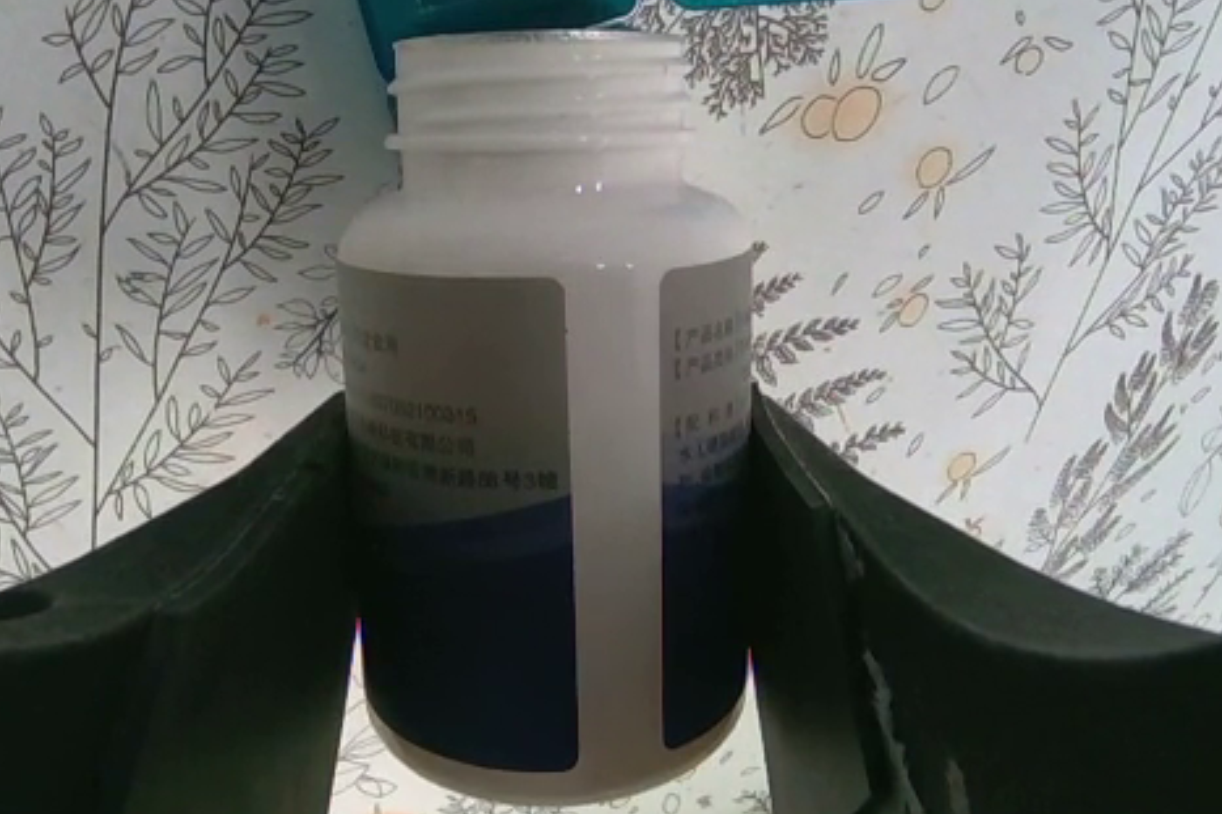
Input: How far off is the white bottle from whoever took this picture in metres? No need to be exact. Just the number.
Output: 0.10
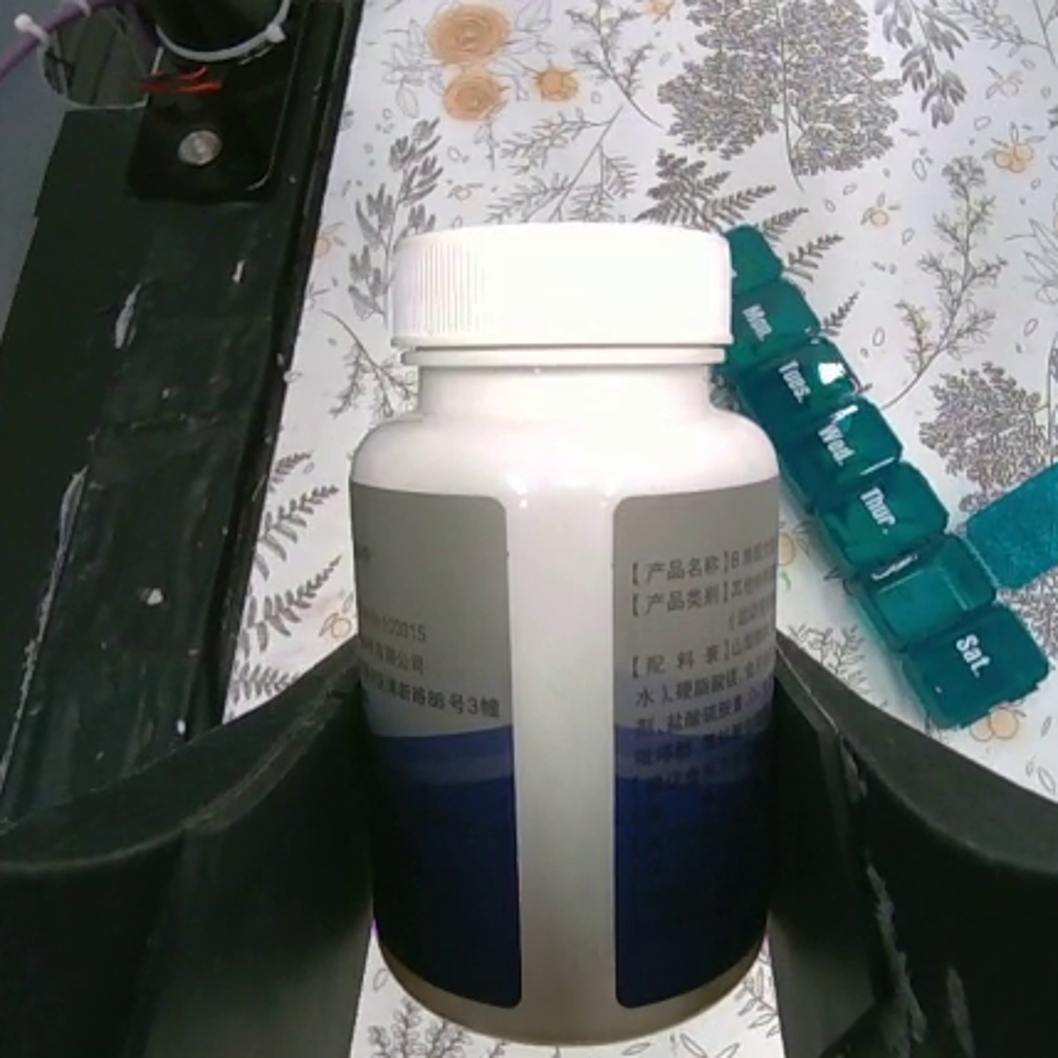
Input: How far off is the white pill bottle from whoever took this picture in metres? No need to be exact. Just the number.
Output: 0.09
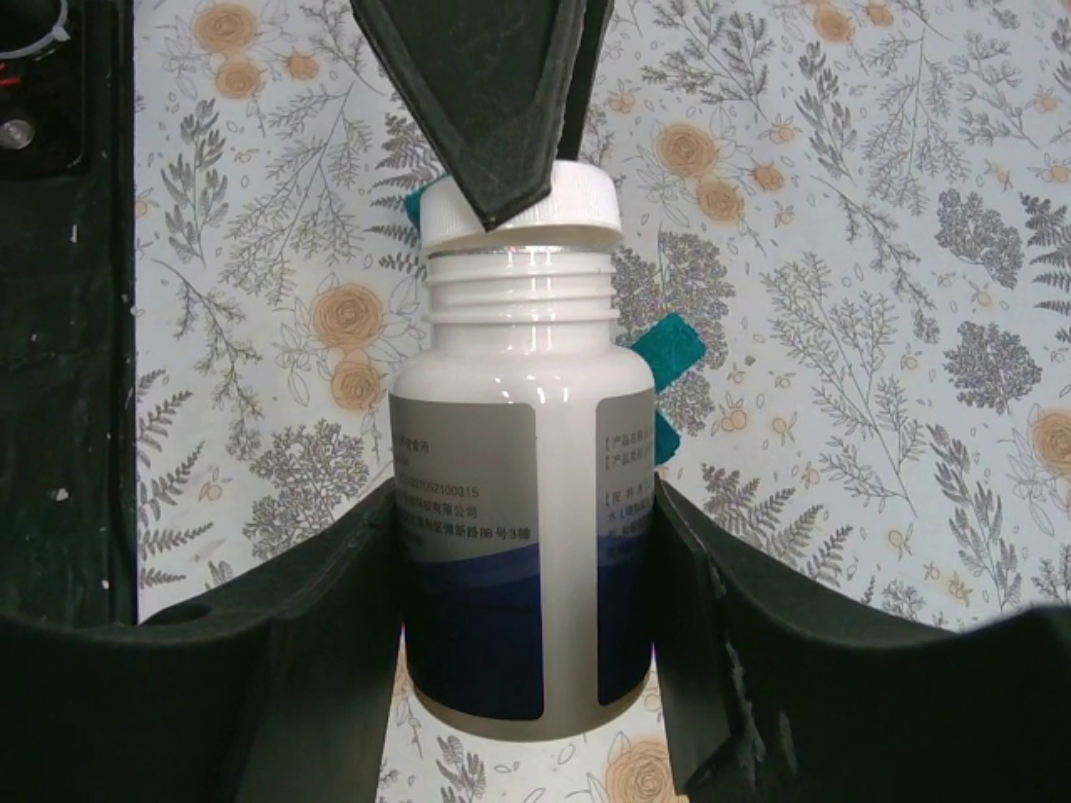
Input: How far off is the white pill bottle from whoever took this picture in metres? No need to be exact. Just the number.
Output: 0.11
